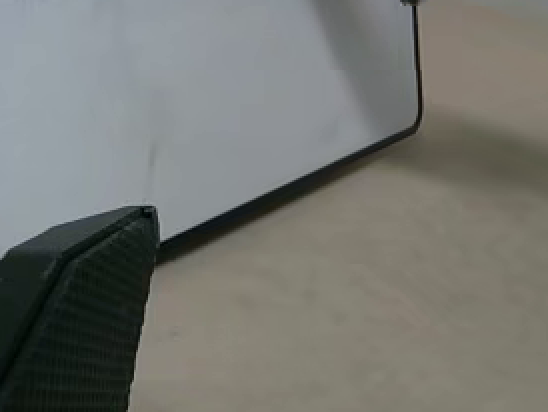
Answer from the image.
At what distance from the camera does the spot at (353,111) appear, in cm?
32.7 centimeters.
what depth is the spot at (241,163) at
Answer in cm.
27.2 centimeters.
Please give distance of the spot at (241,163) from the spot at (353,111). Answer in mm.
74 millimeters.
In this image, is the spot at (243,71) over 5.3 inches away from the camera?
Yes.
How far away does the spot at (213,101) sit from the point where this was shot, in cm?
25.6 centimeters.
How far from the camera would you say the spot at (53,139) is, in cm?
20.9 centimeters.
